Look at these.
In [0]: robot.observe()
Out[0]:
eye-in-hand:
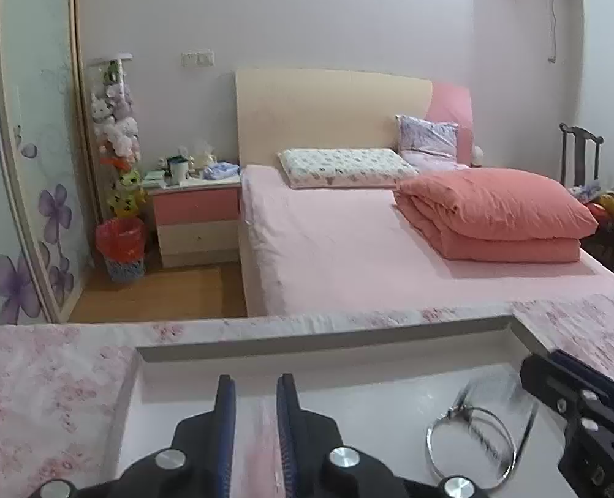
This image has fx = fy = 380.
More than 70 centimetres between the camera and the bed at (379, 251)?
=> yes
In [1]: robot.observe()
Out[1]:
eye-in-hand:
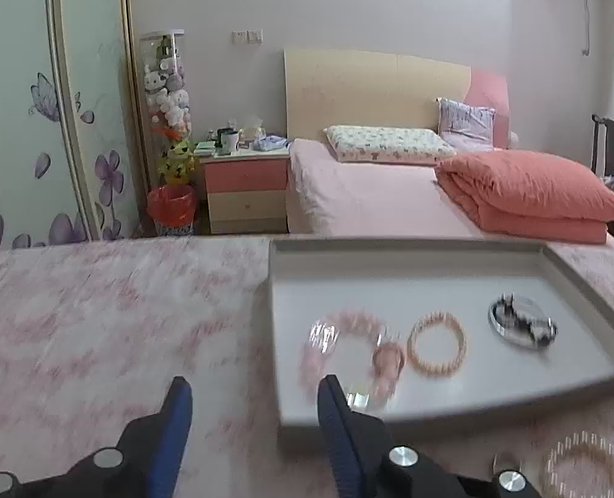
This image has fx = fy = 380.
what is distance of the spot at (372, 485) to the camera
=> That's 6.7 centimetres.
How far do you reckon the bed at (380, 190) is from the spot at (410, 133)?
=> Close to 75.2 centimetres.
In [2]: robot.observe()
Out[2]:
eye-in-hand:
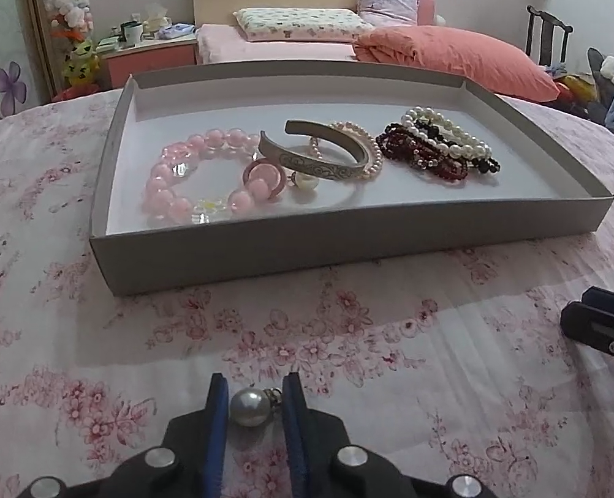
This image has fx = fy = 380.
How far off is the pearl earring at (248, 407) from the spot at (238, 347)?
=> Roughly 2.9 centimetres in a straight line.
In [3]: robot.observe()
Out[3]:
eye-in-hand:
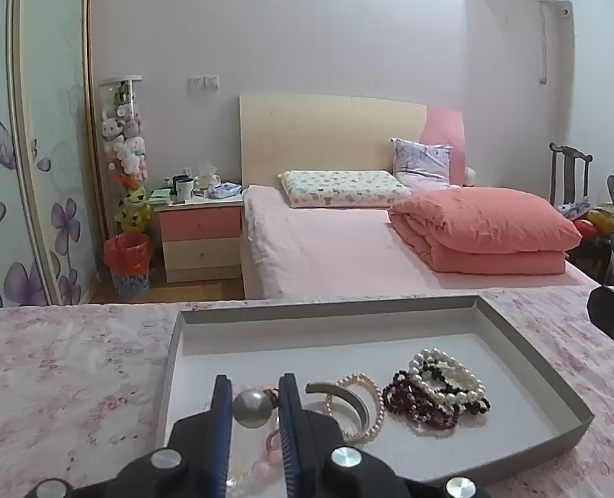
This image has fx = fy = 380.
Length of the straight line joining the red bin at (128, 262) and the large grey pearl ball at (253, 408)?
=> Straight line: 189.3 centimetres.
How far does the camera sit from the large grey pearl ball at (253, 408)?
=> Its depth is about 11.5 centimetres.
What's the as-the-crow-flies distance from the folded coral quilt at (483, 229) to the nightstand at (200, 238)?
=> ~139.0 centimetres
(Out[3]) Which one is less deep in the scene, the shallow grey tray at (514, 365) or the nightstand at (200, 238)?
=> The shallow grey tray, it seems.
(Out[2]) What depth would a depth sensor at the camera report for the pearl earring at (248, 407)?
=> Maybe 11.1 centimetres.
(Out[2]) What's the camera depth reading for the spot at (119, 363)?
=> About 12.3 centimetres.
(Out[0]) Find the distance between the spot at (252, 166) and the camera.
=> 204.7 centimetres.
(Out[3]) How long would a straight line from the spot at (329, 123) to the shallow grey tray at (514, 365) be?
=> About 203.9 centimetres, straight-line.
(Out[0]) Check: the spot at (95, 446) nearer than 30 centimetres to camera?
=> yes
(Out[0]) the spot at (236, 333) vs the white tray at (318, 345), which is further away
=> The spot at (236, 333) is deeper.
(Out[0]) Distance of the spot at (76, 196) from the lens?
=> Its depth is about 171.1 centimetres.
